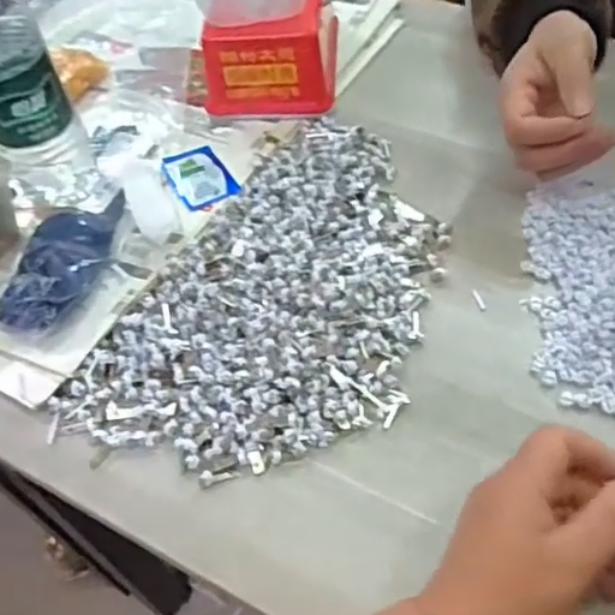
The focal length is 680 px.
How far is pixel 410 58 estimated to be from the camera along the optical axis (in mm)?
648

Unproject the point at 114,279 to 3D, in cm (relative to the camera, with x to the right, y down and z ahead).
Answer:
(-13.9, -2.0, 49.2)

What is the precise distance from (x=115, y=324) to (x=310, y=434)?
6.29 inches

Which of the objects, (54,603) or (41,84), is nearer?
(41,84)

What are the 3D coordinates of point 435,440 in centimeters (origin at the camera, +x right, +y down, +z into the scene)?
(7.7, 8.0, 40.4)

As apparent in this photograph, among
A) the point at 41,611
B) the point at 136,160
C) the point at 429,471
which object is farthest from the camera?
the point at 41,611

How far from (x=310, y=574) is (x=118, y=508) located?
11.9 centimetres

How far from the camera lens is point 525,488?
1.034ft

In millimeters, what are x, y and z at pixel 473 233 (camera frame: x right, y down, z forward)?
(125, -55, 506)

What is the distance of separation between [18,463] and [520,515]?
296mm

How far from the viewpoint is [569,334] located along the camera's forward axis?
0.437 m

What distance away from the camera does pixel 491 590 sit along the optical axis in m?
0.303

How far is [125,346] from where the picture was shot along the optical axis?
453 millimetres

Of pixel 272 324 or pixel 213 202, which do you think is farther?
pixel 213 202

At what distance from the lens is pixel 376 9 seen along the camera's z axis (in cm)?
69.4

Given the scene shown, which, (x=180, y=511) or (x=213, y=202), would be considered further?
(x=213, y=202)

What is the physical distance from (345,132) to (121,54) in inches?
10.29

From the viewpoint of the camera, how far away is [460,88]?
1.996 ft

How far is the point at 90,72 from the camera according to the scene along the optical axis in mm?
638

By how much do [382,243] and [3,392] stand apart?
279mm

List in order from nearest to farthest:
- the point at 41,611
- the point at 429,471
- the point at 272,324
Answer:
the point at 429,471 < the point at 272,324 < the point at 41,611

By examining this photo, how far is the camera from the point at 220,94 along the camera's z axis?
589 mm

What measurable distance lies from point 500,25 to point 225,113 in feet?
0.802
